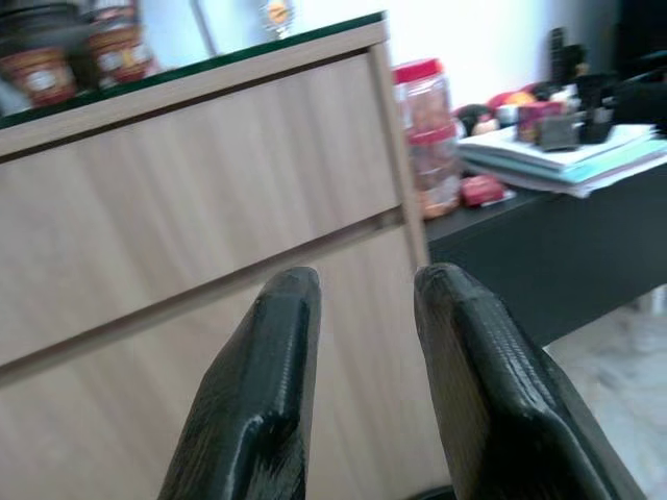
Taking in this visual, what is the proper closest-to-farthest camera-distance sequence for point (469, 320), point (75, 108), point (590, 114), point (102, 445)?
point (469, 320)
point (75, 108)
point (102, 445)
point (590, 114)

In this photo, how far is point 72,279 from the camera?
349mm

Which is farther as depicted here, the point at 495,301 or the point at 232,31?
the point at 232,31

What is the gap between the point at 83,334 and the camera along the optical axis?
1.224 ft

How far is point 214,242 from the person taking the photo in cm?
38.1

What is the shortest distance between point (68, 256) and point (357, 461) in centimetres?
41.4

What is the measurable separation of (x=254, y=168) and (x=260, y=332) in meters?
0.32

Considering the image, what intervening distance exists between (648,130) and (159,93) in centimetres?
82.9

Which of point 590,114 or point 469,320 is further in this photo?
point 590,114

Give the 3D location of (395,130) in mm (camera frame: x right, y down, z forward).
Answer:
(55, -113, 403)

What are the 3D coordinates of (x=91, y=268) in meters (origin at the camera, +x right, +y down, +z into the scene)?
(-0.204, 0.015, 0.351)

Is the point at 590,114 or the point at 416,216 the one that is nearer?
the point at 416,216

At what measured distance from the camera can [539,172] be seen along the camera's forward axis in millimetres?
758

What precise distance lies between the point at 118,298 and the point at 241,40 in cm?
65.8

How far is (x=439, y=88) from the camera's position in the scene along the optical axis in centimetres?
72.0

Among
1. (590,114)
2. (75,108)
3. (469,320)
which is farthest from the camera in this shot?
(590,114)

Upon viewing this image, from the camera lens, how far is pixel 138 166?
33.6cm

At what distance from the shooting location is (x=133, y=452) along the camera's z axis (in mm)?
430

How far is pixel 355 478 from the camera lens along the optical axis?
0.56m

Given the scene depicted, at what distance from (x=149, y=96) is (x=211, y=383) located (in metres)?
0.32

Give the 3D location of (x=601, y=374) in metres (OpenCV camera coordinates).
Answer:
(0.661, 0.312, 1.061)

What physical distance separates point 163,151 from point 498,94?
3.174 ft

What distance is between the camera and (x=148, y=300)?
1.243 feet
